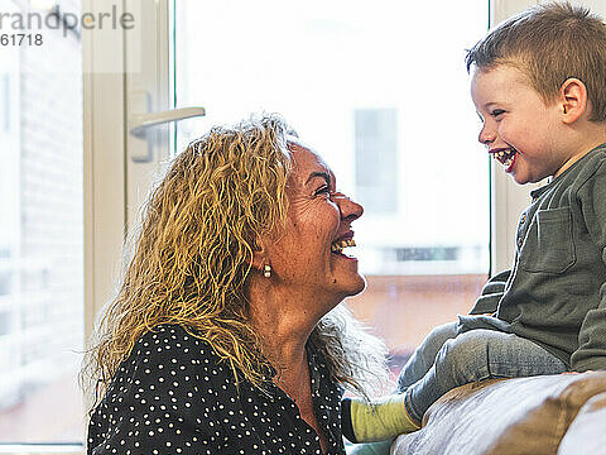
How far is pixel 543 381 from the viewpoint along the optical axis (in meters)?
0.92

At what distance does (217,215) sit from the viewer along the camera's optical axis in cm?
139

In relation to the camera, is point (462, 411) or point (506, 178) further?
point (506, 178)

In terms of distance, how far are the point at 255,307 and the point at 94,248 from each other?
0.70m

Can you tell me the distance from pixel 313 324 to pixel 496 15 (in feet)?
2.91

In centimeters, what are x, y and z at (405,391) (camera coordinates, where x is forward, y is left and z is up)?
(164, -19, -30)

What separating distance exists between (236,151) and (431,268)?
0.72 meters

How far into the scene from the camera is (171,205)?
4.67 ft

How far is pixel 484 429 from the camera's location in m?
0.91

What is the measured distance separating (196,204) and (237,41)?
0.75m

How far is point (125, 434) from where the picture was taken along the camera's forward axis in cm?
116

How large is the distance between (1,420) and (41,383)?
0.41 ft

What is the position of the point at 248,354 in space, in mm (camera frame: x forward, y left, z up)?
(1342, 83, -192)

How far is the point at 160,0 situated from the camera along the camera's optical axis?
6.61 ft

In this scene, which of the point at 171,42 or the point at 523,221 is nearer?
the point at 523,221

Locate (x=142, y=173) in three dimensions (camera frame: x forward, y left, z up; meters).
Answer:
(2.00, 0.36, 0.12)

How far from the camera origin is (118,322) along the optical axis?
4.48 ft

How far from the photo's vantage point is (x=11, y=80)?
81.5 inches

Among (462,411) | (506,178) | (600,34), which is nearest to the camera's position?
(462,411)

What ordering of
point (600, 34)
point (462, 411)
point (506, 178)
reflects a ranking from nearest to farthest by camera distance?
point (462, 411)
point (600, 34)
point (506, 178)

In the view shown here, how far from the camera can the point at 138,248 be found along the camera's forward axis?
1.45 metres

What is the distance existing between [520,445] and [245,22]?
143cm

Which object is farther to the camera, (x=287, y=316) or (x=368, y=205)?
(x=368, y=205)
